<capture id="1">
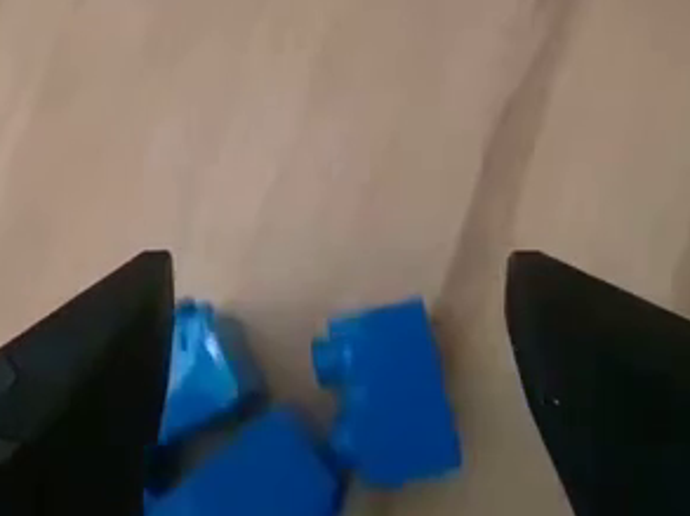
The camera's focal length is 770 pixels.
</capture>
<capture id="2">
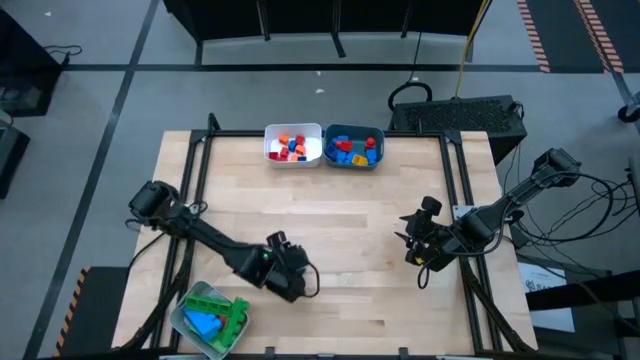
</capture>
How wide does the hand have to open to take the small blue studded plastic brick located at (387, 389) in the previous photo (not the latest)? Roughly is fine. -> 0.02 m.
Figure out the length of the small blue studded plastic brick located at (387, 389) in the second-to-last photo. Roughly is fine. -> 0.03 m.
